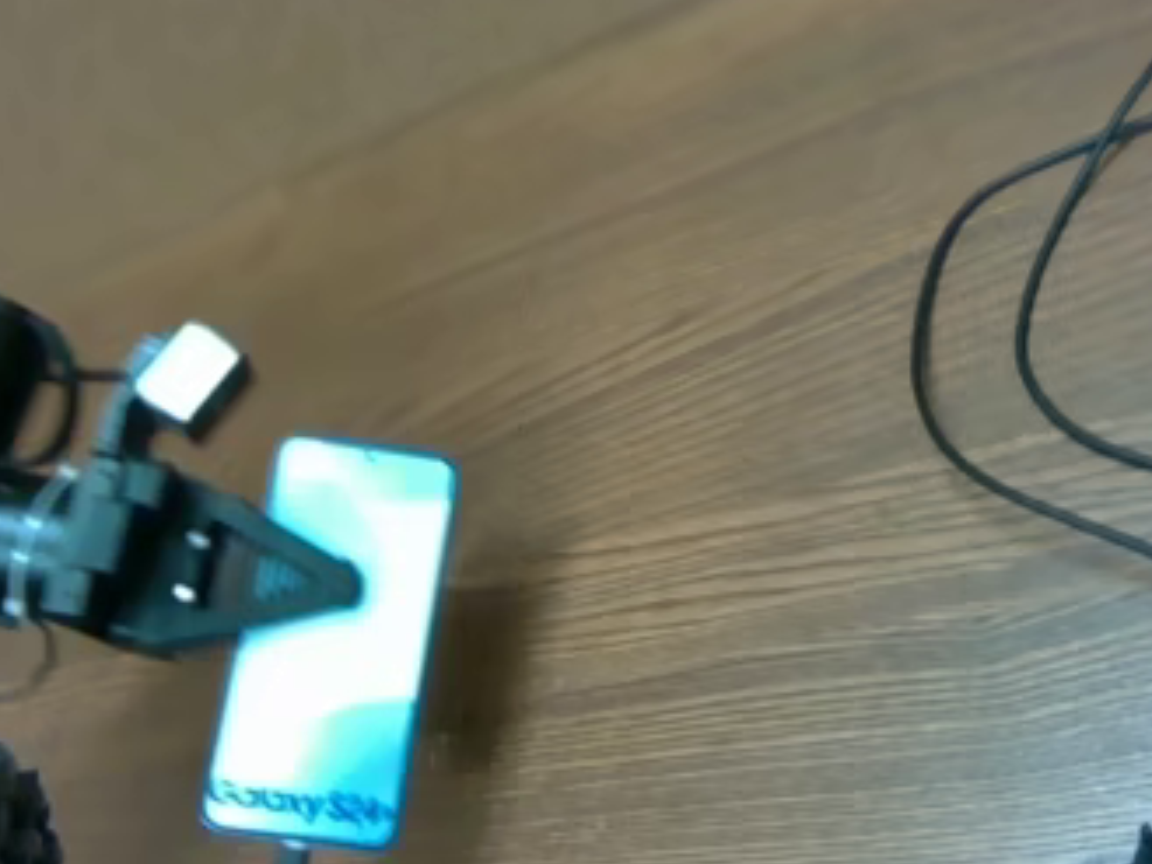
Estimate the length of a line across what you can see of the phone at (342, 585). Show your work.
Actual size ≈ 15.7 cm
Opposite edges: (296, 842), (368, 447)
Size in pixels = √((368 - 296)² + (842 - 447)²) = 402 px
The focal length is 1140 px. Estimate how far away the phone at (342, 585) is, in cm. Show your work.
Depth = focal length × actual size / size in pixels = 1140 × 15.7 / 402 = 44.5 cm
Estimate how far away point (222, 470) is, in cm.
72.6
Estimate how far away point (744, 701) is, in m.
0.469
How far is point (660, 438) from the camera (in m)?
0.562
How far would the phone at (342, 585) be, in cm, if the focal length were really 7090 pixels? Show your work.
Depth = focal length × actual size / size in pixels = 7090 × 15.7 / 402 = 276.9 cm
